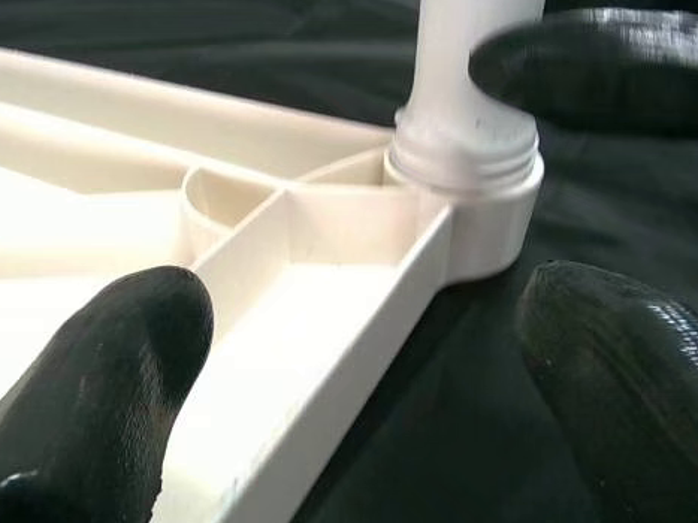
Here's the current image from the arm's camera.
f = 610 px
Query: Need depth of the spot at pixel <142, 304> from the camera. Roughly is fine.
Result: 79 mm
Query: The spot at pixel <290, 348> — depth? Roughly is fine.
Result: 173 mm
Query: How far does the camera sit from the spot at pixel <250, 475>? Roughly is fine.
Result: 115 mm
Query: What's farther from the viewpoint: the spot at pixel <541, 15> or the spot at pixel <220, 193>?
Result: The spot at pixel <220, 193>
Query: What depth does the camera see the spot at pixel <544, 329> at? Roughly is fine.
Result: 93 mm
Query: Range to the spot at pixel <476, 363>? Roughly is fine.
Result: 180 mm
